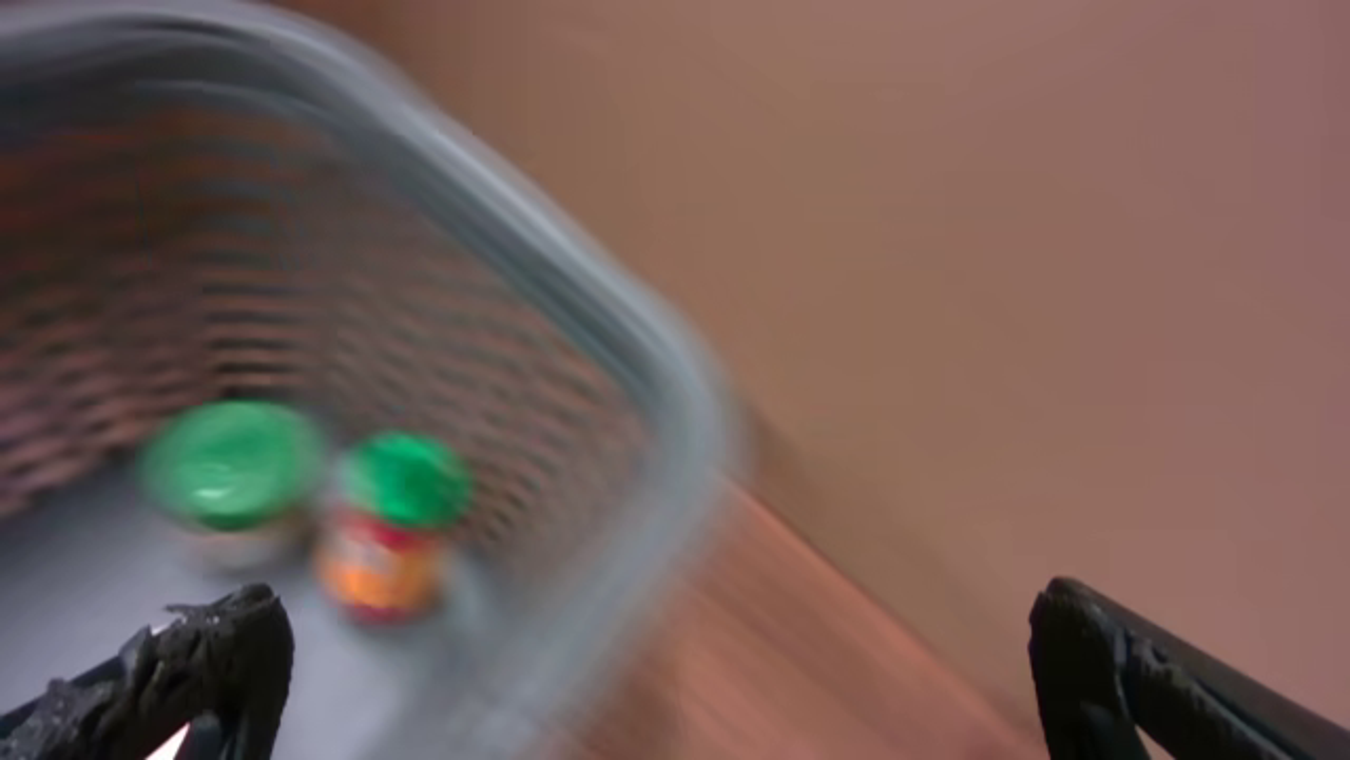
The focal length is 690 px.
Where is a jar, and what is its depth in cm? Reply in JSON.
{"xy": [401, 499], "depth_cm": 29.9}
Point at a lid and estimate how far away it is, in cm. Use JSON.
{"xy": [233, 457], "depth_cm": 34.1}
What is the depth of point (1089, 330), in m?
0.378
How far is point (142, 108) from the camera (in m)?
0.275
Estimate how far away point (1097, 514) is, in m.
0.437
